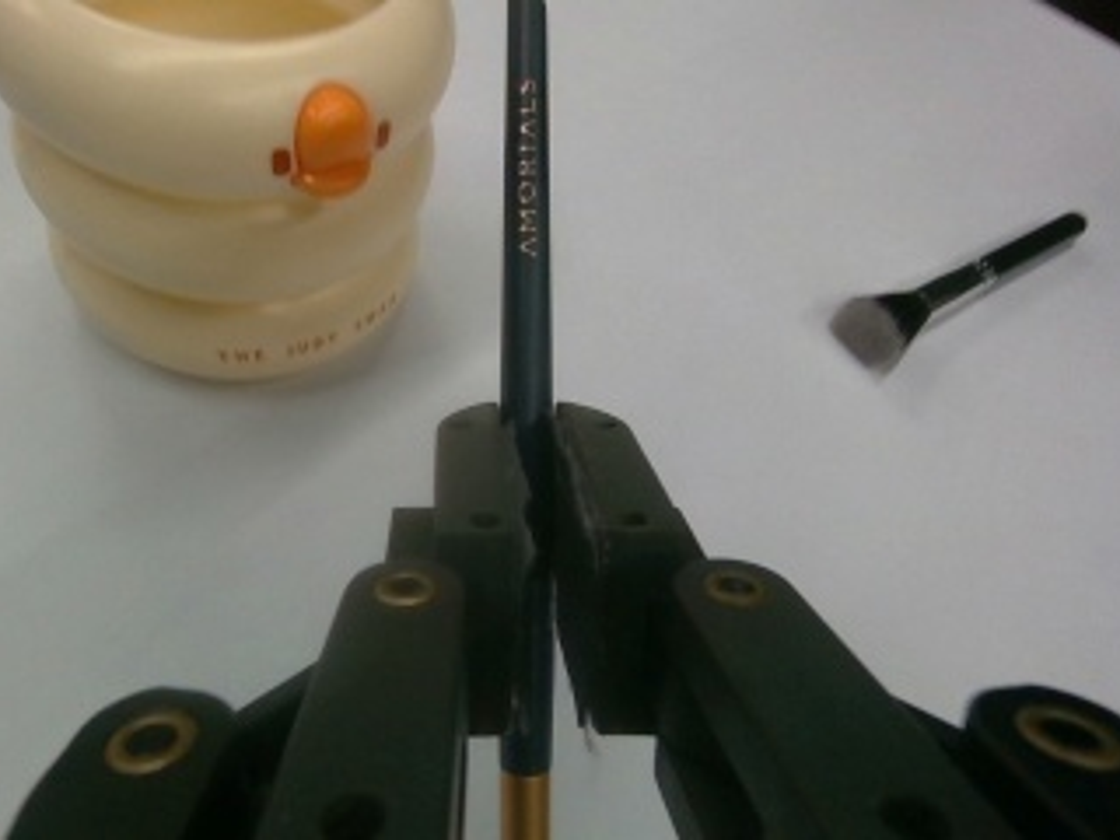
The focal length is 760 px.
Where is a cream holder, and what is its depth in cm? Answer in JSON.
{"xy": [222, 180], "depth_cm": 15.0}
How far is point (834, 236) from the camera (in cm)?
29.7
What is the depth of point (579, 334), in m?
0.248
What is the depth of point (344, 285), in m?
0.197
